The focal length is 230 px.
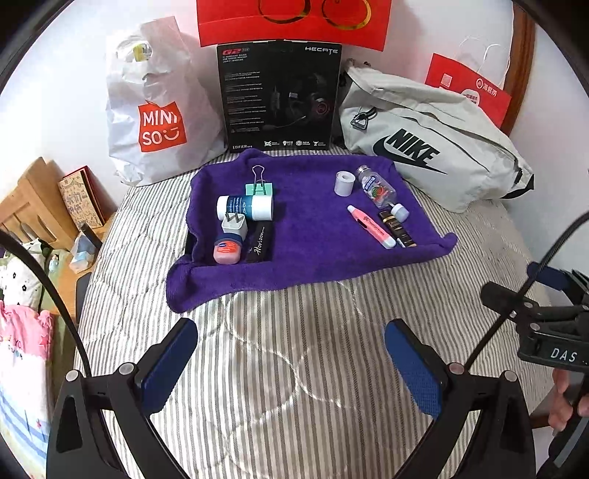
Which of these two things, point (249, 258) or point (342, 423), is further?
point (249, 258)

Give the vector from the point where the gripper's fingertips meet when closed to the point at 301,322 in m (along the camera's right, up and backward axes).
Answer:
(0.011, -0.039, -0.111)

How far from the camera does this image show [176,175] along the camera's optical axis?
383 millimetres

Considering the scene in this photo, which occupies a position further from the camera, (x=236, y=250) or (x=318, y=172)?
(x=318, y=172)

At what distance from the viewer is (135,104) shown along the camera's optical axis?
23.5 centimetres

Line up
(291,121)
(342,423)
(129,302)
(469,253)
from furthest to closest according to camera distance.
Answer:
(291,121), (469,253), (129,302), (342,423)

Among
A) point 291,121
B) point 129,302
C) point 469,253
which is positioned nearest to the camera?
point 129,302

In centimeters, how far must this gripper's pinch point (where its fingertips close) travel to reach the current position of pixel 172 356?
7.2

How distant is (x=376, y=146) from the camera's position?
0.37m

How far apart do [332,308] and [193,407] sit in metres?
0.19

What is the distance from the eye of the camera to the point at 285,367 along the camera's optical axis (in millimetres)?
213

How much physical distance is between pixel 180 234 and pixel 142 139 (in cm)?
18.4

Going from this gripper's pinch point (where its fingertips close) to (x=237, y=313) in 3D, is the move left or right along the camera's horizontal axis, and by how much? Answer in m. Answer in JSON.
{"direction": "left", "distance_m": 0.061}

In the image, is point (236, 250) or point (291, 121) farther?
point (291, 121)

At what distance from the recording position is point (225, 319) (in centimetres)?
24.2

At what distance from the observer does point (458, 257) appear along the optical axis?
294 mm

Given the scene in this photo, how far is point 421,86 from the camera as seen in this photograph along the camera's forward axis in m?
0.26

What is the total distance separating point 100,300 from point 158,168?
25.2cm

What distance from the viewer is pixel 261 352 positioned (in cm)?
22.2

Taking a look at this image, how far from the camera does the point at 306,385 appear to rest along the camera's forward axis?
0.20 m

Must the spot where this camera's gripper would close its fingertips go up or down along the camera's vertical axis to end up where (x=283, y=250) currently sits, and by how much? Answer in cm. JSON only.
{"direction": "up", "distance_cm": 4.1}

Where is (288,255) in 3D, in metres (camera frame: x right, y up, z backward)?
(-0.004, 0.000, -0.284)

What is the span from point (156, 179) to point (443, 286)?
1.727 feet

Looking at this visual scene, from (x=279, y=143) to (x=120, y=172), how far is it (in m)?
0.34

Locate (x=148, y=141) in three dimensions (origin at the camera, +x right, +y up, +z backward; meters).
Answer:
(-0.236, 0.188, -0.285)

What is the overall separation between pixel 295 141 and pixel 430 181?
0.892ft

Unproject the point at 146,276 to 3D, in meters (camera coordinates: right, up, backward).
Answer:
(-0.202, -0.030, -0.268)
